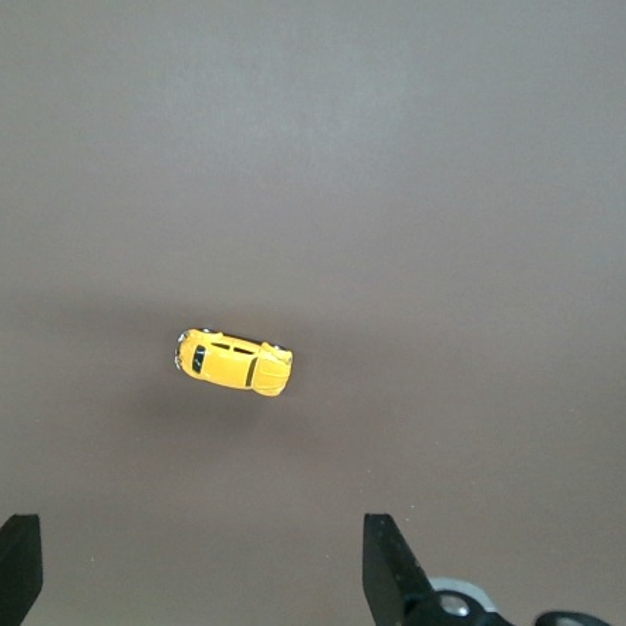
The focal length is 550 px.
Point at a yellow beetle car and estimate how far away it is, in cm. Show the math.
Position in the image: (236, 362)
Opposite edges: (177, 349), (289, 374)
Apparent size = sqrt((289 - 177)**2 + (374 - 349)**2) = 115 px
Physical size ~ 10.7 cm
Distance from the camera = focal length * physical size / apparent size = 550 * 10.7 / 115 = 51.2 cm
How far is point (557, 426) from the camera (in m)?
0.539
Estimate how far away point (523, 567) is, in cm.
57.3
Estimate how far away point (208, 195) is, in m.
0.501
